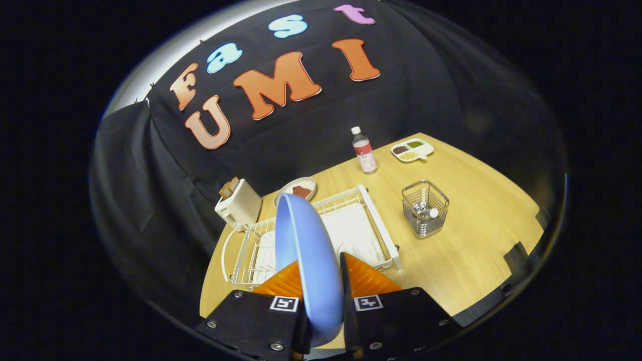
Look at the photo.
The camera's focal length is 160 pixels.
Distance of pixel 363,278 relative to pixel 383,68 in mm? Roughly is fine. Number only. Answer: 867
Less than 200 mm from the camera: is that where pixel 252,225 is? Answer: No
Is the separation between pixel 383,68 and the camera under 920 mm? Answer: Yes
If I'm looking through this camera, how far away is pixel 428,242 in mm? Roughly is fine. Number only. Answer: 261
